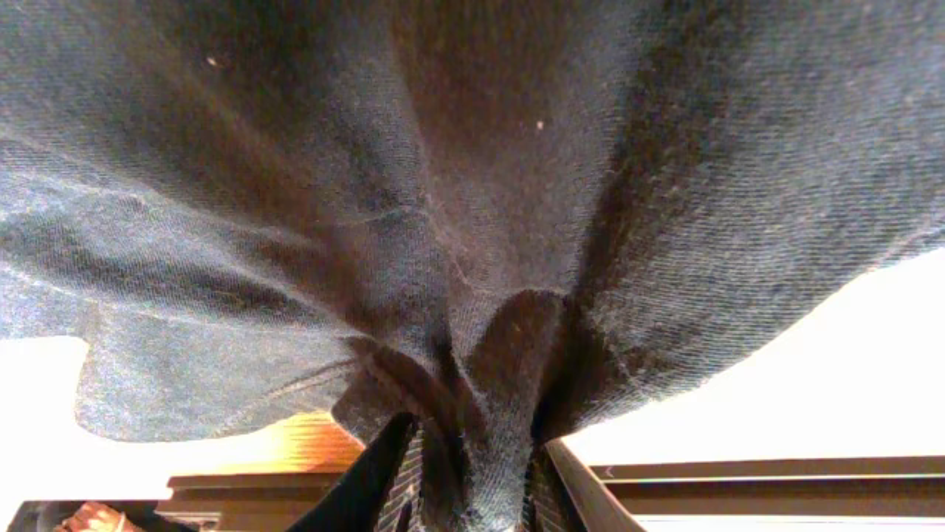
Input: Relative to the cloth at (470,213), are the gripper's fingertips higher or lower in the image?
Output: Lower.
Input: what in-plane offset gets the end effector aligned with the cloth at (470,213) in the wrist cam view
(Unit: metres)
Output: Right: 0.000 m, up: 0.044 m.
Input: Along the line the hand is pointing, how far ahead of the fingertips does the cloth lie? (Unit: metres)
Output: 0.007 m.
